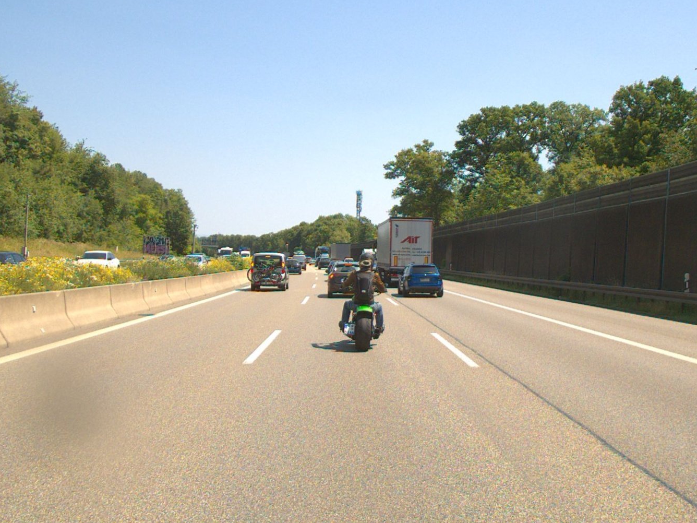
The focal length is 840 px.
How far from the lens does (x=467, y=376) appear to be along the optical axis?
37.4 ft

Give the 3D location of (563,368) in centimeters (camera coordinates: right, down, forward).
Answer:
(315, 150, 1225)

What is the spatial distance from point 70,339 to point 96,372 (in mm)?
4911

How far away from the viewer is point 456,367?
40.6ft

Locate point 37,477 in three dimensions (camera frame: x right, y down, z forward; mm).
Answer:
(-2191, 1450, 6000)

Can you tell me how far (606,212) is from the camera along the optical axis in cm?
3748

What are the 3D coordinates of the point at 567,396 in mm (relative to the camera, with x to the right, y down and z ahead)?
(2527, 1485, 9655)

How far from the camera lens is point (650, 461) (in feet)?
21.3

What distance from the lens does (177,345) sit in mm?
15144

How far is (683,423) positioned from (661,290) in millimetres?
20212

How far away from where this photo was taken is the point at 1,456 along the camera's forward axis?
6625 millimetres

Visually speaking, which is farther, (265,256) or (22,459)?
(265,256)

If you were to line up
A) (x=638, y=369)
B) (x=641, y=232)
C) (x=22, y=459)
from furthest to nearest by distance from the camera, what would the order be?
(x=641, y=232) → (x=638, y=369) → (x=22, y=459)

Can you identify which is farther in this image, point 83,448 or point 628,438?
point 628,438

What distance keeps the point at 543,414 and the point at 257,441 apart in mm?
3078

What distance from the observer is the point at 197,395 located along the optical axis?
9550mm

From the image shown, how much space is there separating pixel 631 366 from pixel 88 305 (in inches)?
485

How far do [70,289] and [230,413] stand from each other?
37.1 ft

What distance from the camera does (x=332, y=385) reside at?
408 inches

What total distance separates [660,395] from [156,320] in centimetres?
1445

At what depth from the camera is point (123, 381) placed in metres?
10.6

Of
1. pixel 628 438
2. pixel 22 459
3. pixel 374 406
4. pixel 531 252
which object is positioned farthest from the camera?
pixel 531 252

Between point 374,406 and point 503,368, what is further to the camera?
point 503,368
